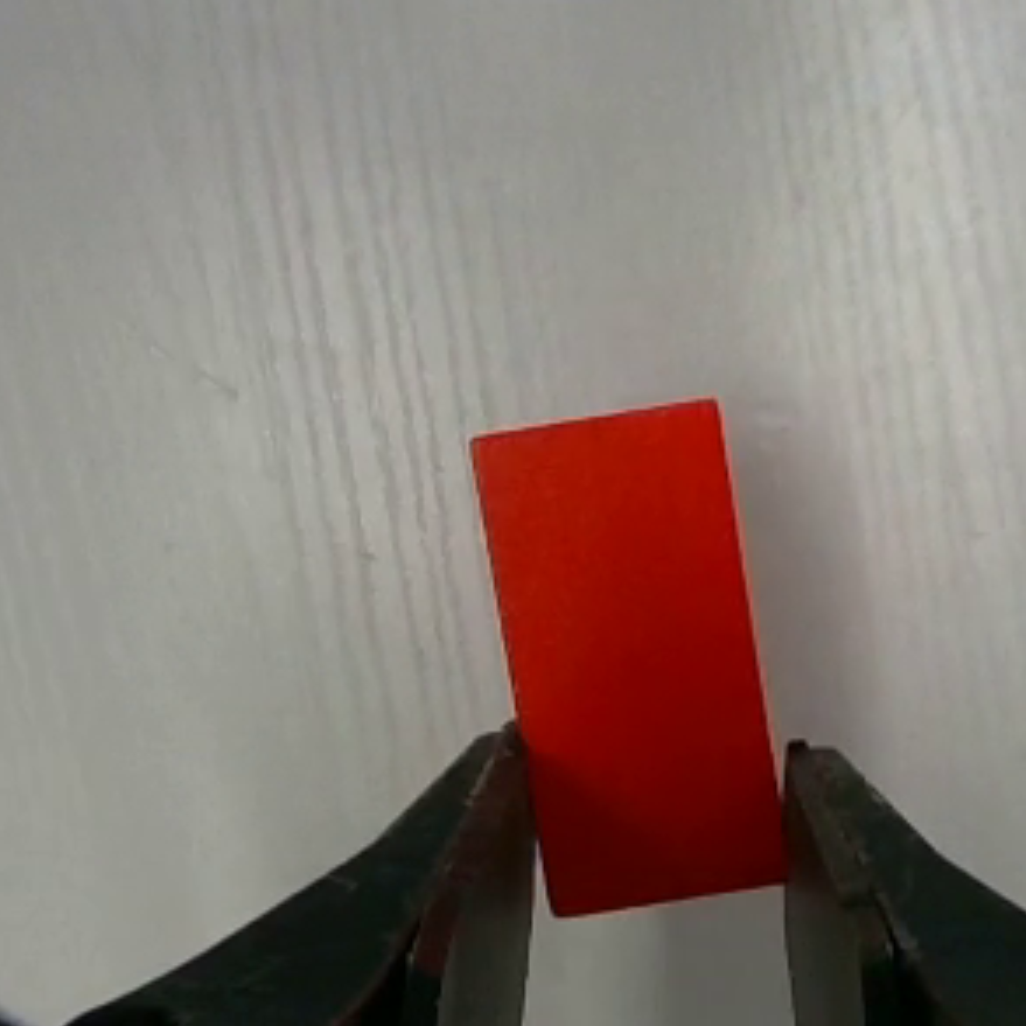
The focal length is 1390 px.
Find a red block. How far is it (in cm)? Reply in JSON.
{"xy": [611, 516], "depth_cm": 14.5}
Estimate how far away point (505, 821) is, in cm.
12.3
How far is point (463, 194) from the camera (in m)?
0.191
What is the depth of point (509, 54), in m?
0.189
